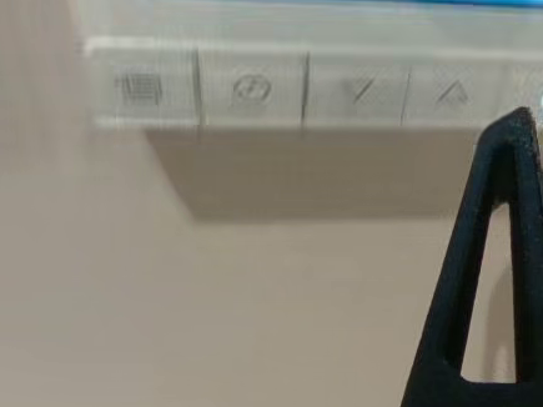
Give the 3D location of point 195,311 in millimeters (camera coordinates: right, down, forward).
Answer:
(-17, 25, 204)

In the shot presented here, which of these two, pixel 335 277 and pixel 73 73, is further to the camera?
pixel 335 277

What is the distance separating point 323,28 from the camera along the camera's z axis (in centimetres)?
12.4

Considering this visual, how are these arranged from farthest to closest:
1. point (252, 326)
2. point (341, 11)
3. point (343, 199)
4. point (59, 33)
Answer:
point (252, 326) > point (343, 199) > point (59, 33) > point (341, 11)

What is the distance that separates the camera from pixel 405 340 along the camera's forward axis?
0.713 ft

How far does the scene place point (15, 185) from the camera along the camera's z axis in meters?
0.17

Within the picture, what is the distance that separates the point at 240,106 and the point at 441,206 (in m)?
0.06

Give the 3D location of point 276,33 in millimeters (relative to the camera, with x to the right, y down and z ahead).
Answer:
(1, -26, 125)

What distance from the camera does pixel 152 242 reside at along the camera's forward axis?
18.4 centimetres

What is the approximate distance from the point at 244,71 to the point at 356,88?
0.059 feet

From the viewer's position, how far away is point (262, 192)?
17.4 centimetres

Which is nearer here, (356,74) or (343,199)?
(356,74)

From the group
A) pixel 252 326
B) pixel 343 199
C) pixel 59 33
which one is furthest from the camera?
pixel 252 326

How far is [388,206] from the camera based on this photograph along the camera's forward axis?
0.584ft

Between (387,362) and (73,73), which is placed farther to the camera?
(387,362)

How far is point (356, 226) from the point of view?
0.18 metres

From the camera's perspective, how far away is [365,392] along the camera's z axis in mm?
236

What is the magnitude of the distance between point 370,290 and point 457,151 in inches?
1.93

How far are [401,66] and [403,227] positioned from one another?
0.06m

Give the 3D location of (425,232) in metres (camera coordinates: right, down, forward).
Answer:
(0.035, 0.007, 0.185)

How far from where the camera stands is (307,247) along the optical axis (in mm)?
188

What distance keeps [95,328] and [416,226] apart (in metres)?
0.08

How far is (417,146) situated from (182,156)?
1.81 inches
